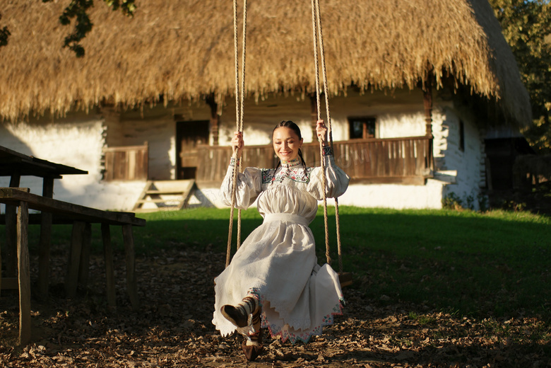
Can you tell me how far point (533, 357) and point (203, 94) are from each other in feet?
31.5

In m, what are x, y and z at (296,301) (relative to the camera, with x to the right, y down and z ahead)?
(0.13, 0.73, 3.54)

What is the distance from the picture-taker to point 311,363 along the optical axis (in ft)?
12.6

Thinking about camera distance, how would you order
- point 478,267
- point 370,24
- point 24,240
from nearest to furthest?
point 24,240 < point 478,267 < point 370,24

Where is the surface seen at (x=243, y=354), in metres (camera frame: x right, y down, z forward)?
(-0.24, 1.26, 4.21)

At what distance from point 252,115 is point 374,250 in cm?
714

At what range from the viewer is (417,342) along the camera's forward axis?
439 centimetres

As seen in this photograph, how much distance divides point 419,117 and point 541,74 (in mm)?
8427

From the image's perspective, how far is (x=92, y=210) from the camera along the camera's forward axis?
468 centimetres

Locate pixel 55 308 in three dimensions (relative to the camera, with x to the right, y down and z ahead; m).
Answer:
(-1.83, 1.04, 4.71)

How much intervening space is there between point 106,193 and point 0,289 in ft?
30.9

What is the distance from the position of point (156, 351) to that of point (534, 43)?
18.6 m

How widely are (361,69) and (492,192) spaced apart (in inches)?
253

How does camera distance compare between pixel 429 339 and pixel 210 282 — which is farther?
pixel 210 282

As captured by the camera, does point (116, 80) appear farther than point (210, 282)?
Yes

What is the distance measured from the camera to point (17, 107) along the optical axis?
1305 centimetres

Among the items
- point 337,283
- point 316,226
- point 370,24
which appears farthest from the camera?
point 370,24

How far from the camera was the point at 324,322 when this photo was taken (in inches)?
142

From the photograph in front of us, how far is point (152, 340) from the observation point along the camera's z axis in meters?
4.49

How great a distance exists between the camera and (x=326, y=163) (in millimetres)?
3904

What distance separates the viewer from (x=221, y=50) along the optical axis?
1239 centimetres

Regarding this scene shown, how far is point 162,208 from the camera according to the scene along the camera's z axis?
12.6m
